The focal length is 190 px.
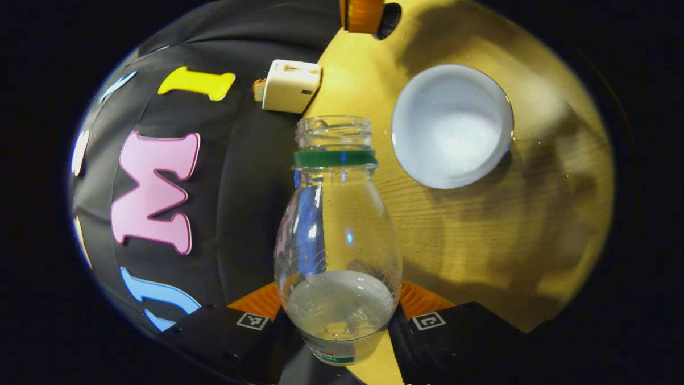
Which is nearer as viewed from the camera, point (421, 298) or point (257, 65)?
point (421, 298)

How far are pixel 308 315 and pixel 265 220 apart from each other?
0.401 m

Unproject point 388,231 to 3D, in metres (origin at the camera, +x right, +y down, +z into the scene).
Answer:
(0.020, 0.019, 0.076)

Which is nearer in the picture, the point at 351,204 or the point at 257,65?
the point at 351,204

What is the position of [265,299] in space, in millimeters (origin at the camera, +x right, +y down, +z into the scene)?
(-43, 69, 80)

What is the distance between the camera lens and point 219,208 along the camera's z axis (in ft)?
1.190

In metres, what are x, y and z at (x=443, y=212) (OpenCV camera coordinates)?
(0.081, 0.018, 0.127)

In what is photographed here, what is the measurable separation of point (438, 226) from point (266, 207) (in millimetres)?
405

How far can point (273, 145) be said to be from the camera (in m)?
0.475

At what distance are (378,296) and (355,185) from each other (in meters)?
0.057

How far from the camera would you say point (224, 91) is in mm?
400

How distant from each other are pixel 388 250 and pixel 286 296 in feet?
0.174

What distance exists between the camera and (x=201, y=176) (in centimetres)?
34.8

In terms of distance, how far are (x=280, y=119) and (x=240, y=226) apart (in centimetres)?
38.0

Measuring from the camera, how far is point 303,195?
2.91 inches

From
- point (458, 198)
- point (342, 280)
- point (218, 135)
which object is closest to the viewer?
point (342, 280)

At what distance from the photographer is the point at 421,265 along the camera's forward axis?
14.0cm

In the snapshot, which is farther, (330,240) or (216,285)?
(216,285)

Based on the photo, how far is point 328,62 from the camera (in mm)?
391

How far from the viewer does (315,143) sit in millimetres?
72

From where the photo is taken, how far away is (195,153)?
0.342m

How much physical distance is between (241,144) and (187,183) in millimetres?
188

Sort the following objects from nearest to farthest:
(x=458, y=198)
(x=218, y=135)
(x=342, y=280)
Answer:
(x=342, y=280) < (x=458, y=198) < (x=218, y=135)
